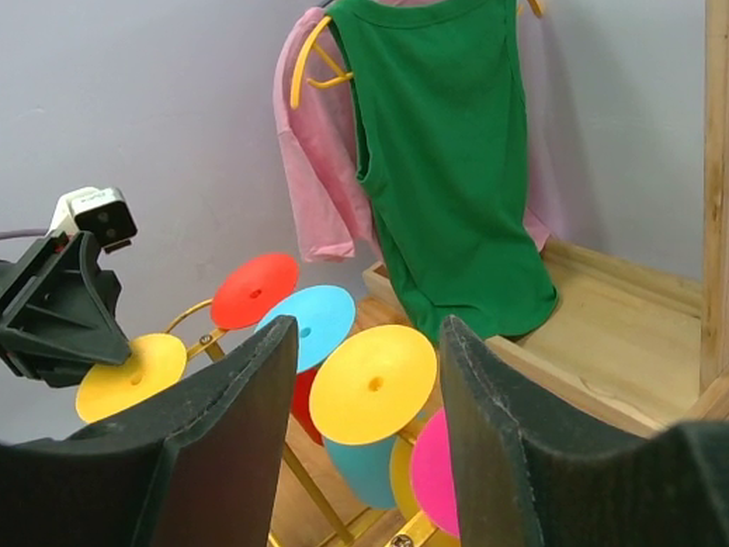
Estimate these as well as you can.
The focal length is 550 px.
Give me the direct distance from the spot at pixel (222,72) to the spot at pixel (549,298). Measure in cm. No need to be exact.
Roughly 58cm in a straight line.

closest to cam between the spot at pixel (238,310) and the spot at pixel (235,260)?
The spot at pixel (238,310), it seems.

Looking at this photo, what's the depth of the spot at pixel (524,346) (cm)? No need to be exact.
Somewhere near 75cm.

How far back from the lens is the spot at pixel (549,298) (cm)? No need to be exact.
The spot at pixel (549,298) sits about 80cm away.

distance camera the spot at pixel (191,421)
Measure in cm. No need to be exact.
Its depth is about 8cm.

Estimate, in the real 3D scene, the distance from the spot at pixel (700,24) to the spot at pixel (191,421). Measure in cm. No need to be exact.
approx 69cm

